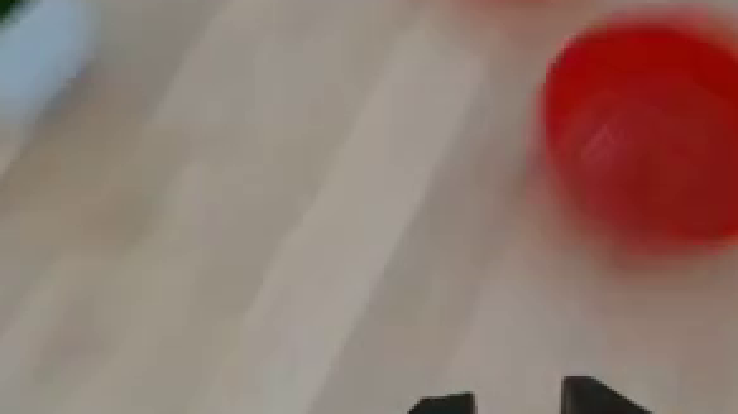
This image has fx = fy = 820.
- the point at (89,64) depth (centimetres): 43.0
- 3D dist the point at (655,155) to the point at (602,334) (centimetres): 9.5
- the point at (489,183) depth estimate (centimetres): 39.4
